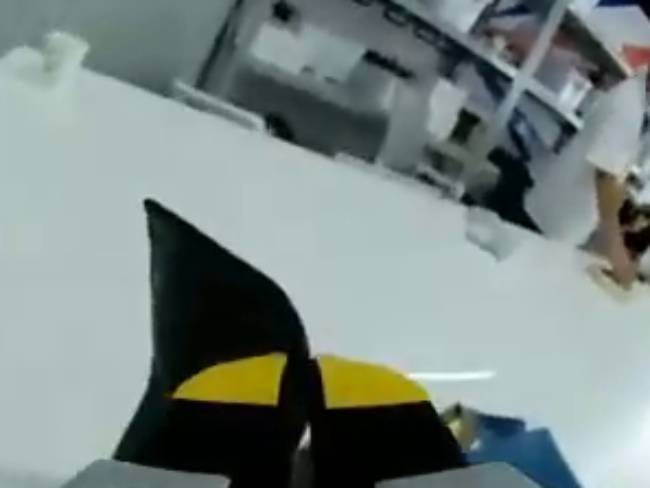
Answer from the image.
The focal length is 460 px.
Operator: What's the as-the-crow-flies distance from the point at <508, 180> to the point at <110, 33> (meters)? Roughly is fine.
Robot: 2.46 m
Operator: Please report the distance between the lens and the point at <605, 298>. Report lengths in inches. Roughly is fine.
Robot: 47 in
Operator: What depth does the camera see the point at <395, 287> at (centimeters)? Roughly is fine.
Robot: 67 cm
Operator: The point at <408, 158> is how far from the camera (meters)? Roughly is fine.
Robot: 2.17 m
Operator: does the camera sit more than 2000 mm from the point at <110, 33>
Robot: No
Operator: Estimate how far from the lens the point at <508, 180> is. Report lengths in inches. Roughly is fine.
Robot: 107 in
